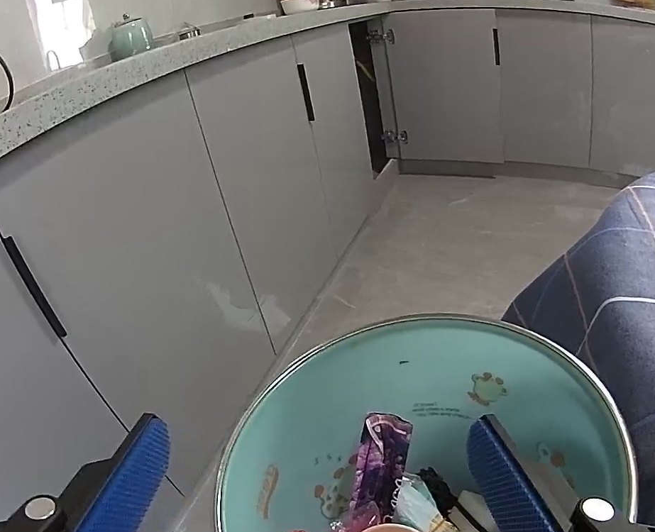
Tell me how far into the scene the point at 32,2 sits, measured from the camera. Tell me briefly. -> Maybe 80.4 centimeters.
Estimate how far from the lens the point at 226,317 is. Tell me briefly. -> Depth: 81.3 centimeters.
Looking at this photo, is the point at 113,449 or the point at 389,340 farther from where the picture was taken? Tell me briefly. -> The point at 113,449.
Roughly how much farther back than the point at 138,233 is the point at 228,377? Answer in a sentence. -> The point at 228,377 is farther by 24.2 centimeters.
